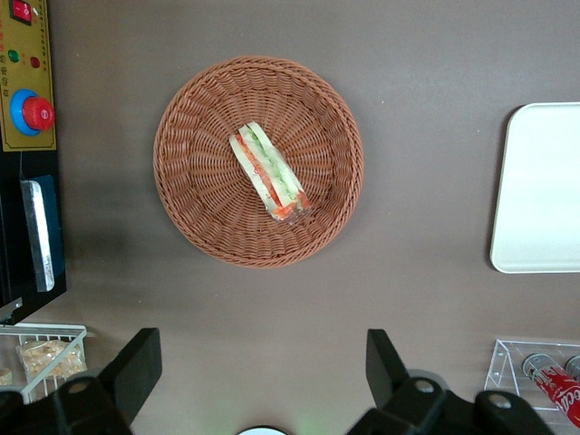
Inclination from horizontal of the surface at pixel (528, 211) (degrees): 1 deg
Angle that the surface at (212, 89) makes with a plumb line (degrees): 31 deg
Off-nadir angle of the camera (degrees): 15 deg
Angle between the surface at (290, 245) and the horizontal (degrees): 59 deg
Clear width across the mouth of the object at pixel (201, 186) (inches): 11 inches
